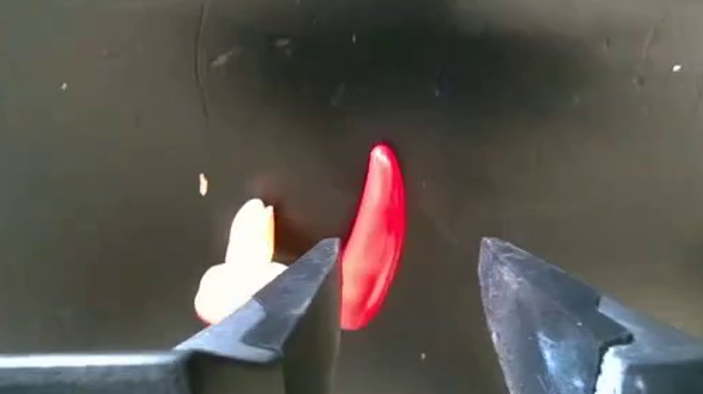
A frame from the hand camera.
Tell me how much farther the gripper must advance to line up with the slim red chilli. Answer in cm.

2.2 centimeters

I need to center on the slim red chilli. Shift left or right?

left

